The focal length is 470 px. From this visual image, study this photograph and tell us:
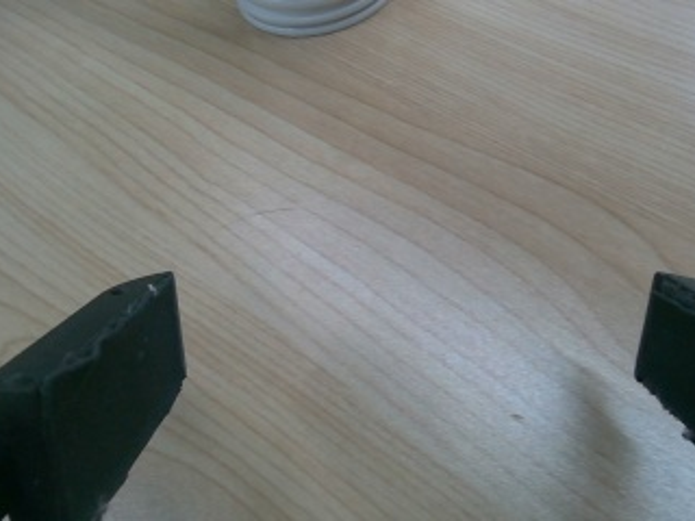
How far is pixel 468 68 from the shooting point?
0.170 meters

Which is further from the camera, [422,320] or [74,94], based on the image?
[74,94]

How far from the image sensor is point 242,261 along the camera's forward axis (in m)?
0.144

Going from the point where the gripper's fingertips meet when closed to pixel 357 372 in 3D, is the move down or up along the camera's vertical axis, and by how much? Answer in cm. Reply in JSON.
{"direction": "down", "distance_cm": 2.2}

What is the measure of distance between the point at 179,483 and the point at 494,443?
0.249 feet

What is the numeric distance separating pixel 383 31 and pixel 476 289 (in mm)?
118

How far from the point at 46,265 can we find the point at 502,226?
0.144 m

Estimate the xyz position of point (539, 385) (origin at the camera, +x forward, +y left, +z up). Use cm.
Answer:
(11.3, -4.7, -3.0)

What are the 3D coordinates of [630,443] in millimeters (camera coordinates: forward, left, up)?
(103, -64, -41)

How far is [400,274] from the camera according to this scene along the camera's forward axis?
0.438 feet

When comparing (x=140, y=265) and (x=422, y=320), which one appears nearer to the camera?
(x=422, y=320)

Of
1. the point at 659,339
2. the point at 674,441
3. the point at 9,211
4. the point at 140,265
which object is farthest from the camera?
the point at 9,211

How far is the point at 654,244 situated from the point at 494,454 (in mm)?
73

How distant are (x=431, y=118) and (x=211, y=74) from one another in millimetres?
92

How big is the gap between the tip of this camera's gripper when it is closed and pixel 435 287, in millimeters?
21

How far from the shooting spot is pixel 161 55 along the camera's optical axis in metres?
0.202

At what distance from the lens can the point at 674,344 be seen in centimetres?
7.8

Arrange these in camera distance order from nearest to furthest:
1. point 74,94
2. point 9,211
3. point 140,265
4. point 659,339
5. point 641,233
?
point 659,339
point 641,233
point 140,265
point 9,211
point 74,94

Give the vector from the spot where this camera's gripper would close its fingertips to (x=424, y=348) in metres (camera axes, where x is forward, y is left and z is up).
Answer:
(0.010, -0.007, -0.016)

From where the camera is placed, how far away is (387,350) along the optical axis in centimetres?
12.3

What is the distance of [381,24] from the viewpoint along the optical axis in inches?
7.47

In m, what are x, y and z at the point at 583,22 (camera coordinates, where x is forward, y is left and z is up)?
(0.173, -0.089, 0.089)

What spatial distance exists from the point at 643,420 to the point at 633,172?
0.073 m

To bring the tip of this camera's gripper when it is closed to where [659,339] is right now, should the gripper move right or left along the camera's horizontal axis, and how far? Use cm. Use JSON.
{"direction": "right", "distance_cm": 4.2}

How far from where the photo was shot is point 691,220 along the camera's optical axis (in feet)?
0.417

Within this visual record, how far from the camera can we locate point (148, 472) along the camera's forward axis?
4.64 inches

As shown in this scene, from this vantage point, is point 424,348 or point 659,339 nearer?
point 659,339
